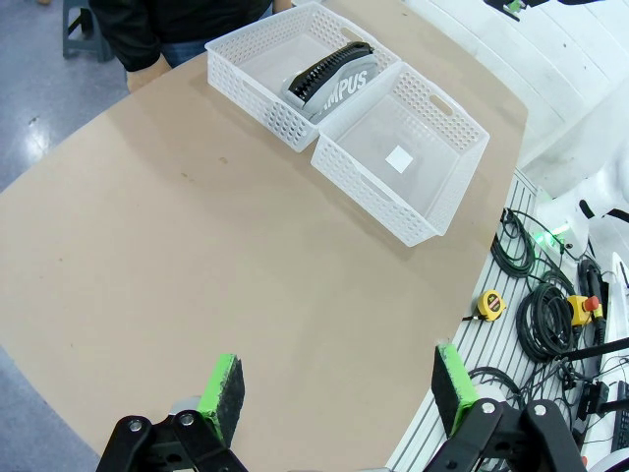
(1) Taking 1.1 m as the threshold, is the yellow tape measure at 488,303 beyond it from the camera? Yes or no?
Solution: no
(2) Find the real distance, not the image one, between the spot at 229,145 and the yellow tape measure at 488,303. No need to be exact. Tell me briefly.
Solution: The distance from the spot at 229,145 to the yellow tape measure at 488,303 is 0.58 m.
(3) The spot at 497,281 closer than 0.45 m to the lens? Yes or no?
Solution: no
(4) Is the spot at 182,382 at less than 0.2 m from the camera? Yes or no?
Solution: no
